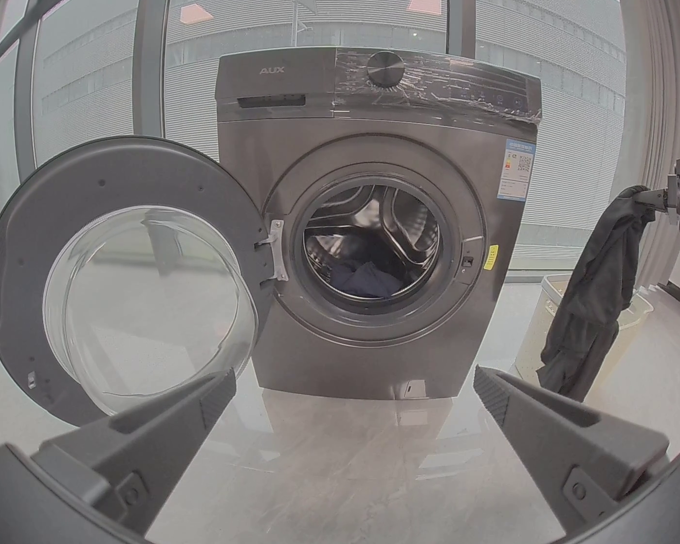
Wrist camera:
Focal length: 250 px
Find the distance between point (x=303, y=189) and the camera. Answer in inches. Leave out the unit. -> 17.1
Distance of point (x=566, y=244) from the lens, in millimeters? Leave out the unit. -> 1246
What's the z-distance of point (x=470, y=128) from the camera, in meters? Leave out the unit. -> 0.346
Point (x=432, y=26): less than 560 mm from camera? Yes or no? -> No
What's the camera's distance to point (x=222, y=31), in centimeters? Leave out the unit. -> 80.2
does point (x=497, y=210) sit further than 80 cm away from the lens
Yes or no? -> No
